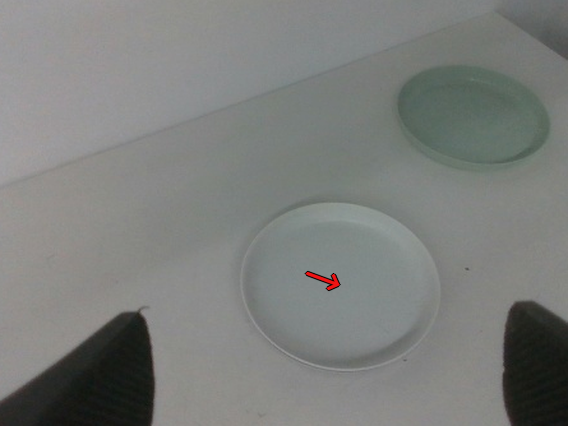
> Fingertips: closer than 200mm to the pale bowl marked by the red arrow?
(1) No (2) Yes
1
